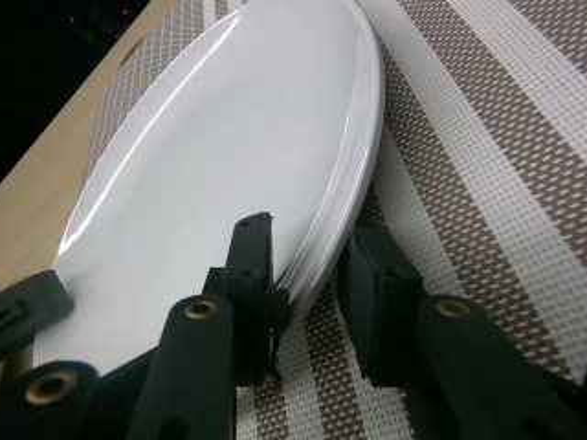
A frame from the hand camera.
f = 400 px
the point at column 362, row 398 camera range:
100 millimeters.
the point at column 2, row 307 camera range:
177 millimeters.
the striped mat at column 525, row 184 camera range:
96 millimeters.
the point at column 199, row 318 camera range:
64 millimeters.
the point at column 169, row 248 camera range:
180 millimeters.
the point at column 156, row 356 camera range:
56 millimeters.
